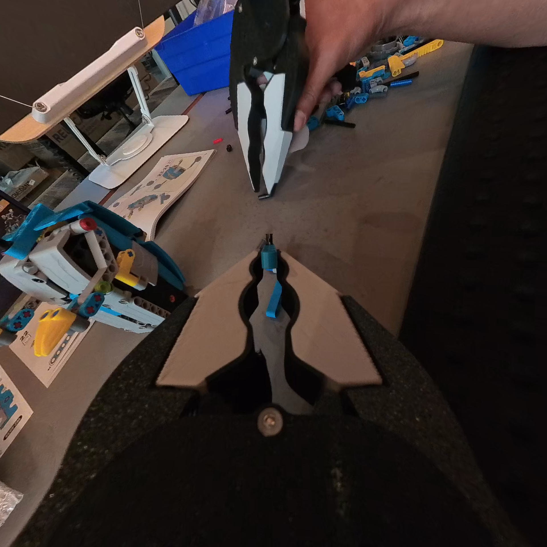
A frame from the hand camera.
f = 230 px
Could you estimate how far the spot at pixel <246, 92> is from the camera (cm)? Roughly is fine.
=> 22 centimeters
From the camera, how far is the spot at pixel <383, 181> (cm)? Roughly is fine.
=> 22 centimeters
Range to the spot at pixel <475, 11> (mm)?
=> 200 millimeters
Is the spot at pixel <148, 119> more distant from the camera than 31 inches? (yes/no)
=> no
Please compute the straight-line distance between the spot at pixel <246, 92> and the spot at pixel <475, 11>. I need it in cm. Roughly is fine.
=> 21 centimeters
